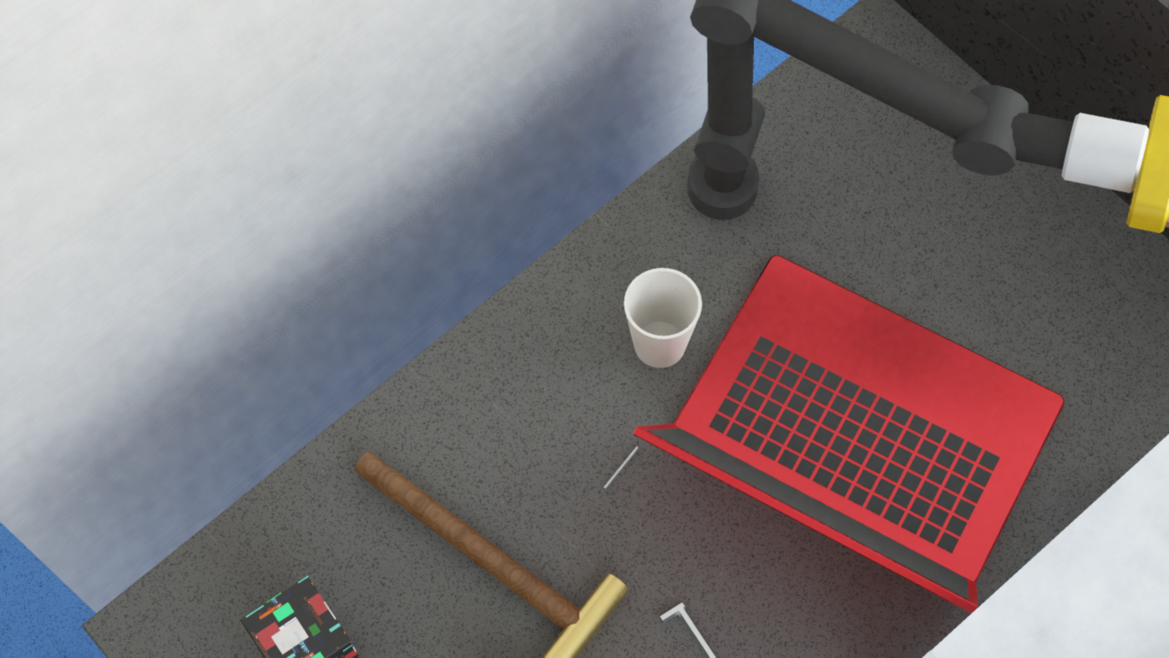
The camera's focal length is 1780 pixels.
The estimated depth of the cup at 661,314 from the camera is 6 feet.
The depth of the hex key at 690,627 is 6 feet.
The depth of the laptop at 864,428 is 6 feet.
